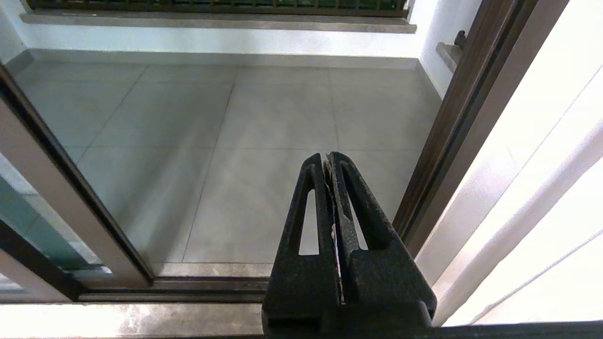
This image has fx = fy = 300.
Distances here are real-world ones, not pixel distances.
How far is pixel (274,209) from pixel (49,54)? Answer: 1.90 m
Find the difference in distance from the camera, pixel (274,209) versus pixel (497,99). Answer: 0.80 m
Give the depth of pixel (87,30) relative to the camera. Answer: 1.83 m
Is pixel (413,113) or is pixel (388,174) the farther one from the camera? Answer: pixel (413,113)
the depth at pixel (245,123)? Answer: 1.57 m
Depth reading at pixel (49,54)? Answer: 1.92 m
